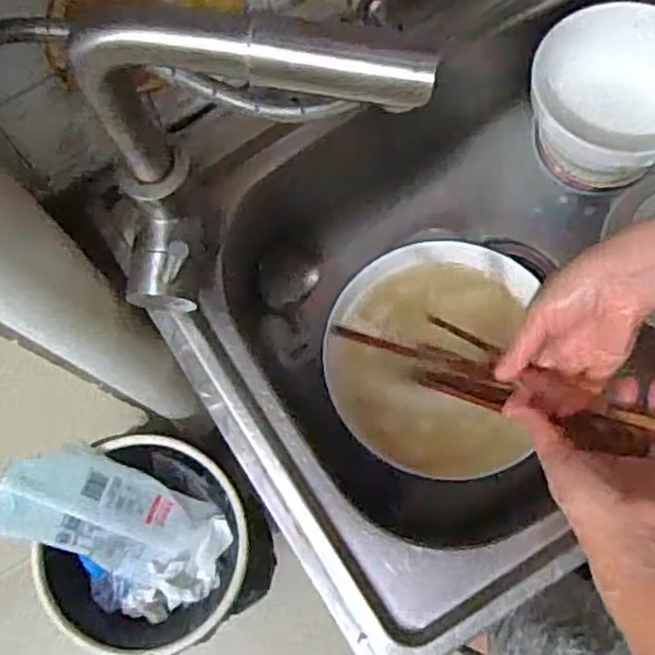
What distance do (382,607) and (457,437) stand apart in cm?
16.8

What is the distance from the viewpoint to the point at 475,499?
0.619 m

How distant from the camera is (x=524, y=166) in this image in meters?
0.706

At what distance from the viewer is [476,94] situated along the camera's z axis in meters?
0.654

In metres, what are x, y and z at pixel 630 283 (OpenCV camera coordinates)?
(0.178, -0.026, 0.437)

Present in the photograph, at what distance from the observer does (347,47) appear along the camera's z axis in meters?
0.280

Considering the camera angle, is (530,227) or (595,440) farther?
(530,227)

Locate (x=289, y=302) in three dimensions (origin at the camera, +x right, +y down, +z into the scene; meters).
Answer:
(-0.034, -0.023, 0.663)

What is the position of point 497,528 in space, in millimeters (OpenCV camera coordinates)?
(141, 167, 610)

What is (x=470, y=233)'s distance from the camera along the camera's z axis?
0.699 m

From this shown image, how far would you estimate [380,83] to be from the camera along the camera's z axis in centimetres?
28.2

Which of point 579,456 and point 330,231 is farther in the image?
point 330,231

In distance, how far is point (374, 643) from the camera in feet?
1.491

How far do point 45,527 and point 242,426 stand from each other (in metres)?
0.476

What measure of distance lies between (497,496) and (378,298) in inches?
7.63

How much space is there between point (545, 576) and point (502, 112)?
1.385 ft

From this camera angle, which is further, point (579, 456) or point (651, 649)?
point (579, 456)

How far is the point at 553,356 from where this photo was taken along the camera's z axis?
0.513m

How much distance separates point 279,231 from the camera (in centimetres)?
66.1

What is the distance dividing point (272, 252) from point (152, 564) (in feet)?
1.576

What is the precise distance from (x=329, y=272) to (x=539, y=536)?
1.011 ft

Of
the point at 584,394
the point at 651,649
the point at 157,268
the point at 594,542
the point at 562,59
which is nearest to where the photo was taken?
the point at 651,649

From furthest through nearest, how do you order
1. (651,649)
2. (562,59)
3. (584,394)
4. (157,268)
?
(562,59) > (584,394) > (157,268) > (651,649)
